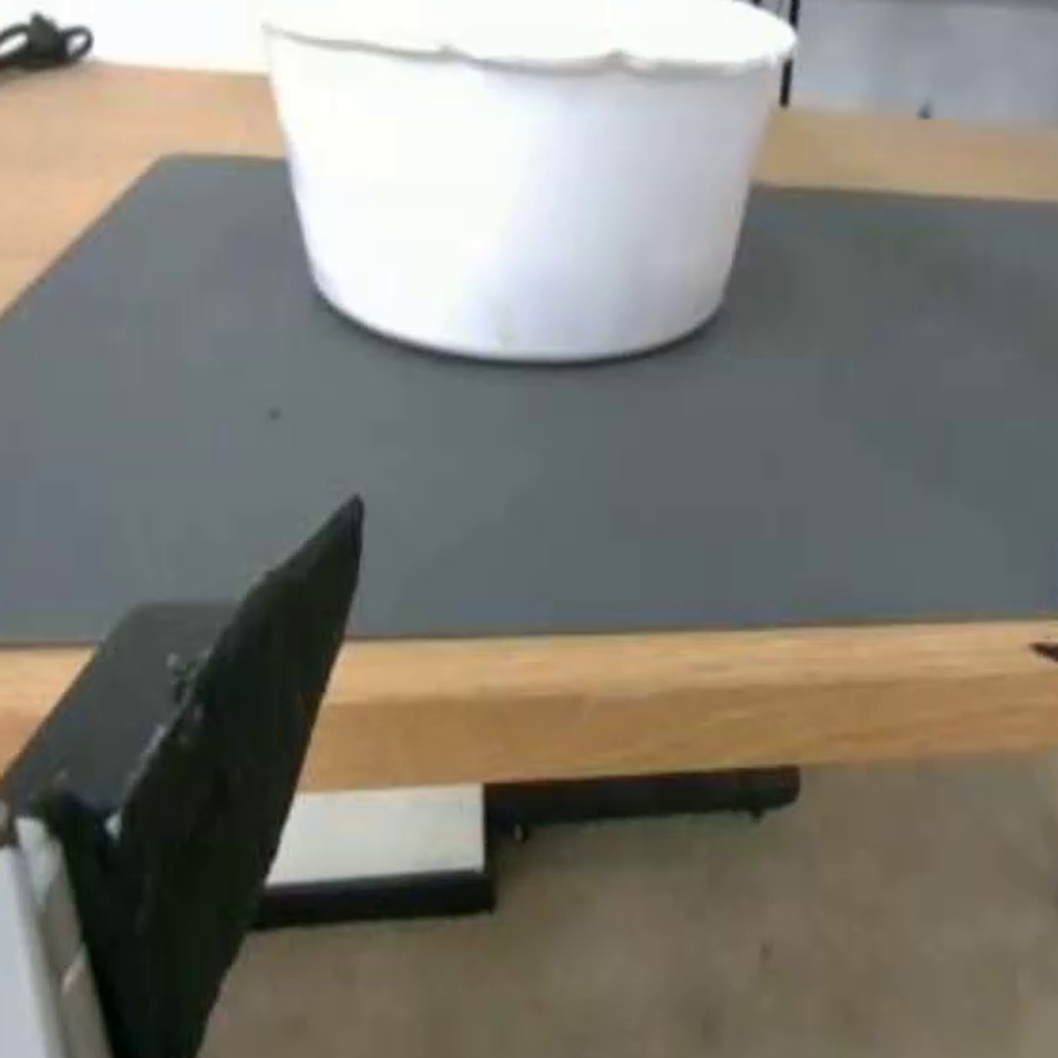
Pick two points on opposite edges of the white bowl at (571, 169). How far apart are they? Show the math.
Actual span: about 17.9 cm
Opposite edges: (287, 138), (747, 189)
Span in the image = sqrt((747 - 287)^2 + (189 - 138)^2) = 463 px
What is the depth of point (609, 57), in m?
0.30
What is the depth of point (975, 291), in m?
0.47
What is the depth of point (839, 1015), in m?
1.07
